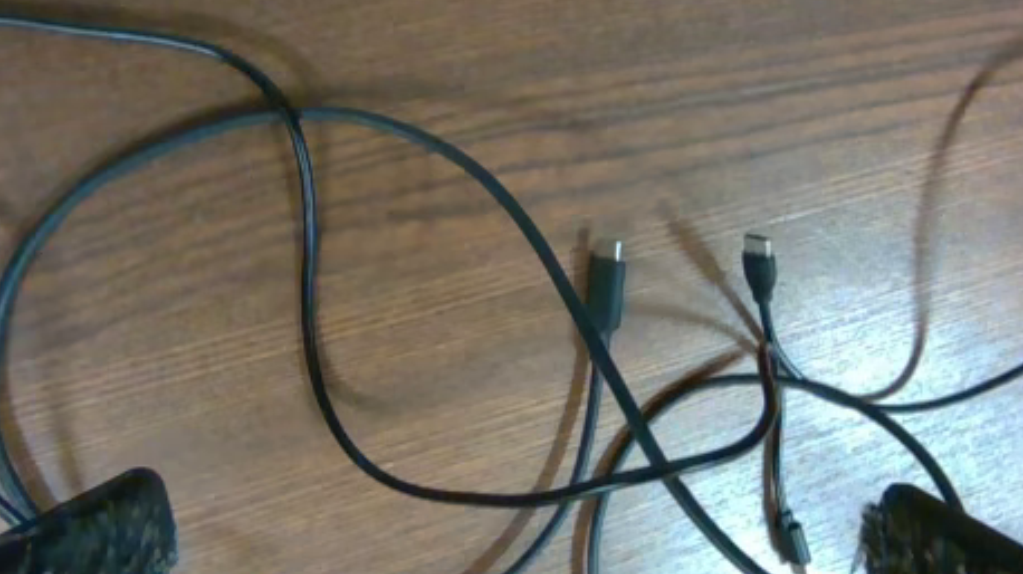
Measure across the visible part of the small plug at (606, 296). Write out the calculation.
True size ≈ 3.1 cm
Opposite edges: (606, 240), (606, 333)
Apparent size = 333 - 240 = 93 px
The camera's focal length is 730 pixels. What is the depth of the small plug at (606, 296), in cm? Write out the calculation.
Depth = focal length × true size / apparent size = 730 × 3.1 / 93 = 24.3 cm
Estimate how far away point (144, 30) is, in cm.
19.8
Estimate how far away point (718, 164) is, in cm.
24.9
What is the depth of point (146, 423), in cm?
20.9
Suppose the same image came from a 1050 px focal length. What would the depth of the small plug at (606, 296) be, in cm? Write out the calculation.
Depth = focal length × true size / apparent size = 1050 × 3.1 / 93 = 35.0 cm
